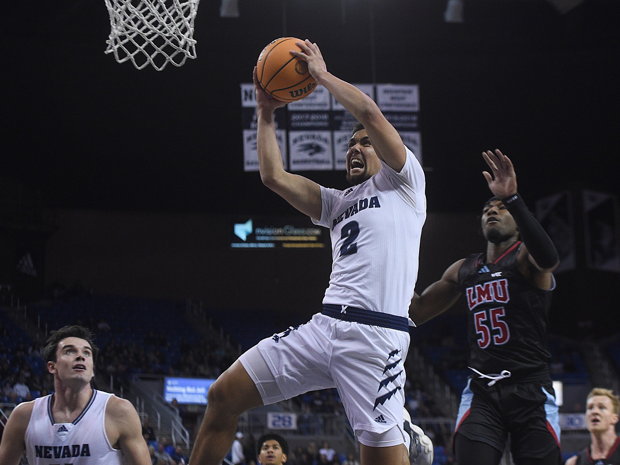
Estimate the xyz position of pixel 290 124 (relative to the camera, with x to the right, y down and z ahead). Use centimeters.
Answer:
(-38, -212, 1347)

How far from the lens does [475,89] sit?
62.7ft

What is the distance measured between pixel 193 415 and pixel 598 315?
1287 centimetres

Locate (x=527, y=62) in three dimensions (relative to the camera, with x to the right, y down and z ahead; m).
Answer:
(5.88, -4.61, 18.57)

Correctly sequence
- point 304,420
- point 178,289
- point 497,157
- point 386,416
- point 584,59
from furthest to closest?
point 178,289, point 584,59, point 304,420, point 497,157, point 386,416

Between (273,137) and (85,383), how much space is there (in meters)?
1.79

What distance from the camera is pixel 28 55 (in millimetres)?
17468

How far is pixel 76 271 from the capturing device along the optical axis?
21.7 m

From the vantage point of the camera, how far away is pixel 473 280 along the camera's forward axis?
14.3ft

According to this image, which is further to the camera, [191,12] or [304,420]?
[304,420]

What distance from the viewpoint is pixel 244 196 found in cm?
2171

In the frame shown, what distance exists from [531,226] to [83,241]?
65.5ft

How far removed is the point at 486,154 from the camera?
4.03m

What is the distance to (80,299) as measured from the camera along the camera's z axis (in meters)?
20.5

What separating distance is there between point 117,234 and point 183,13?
1823 centimetres

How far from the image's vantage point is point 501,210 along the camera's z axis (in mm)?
4381

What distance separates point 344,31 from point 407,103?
491 cm

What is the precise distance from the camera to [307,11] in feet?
56.0

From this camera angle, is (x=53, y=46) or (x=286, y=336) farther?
(x=53, y=46)

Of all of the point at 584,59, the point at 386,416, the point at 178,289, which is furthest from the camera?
the point at 178,289

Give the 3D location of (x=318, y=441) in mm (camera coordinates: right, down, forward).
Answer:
(185, 4605, 15140)

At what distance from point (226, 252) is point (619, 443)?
18609 mm
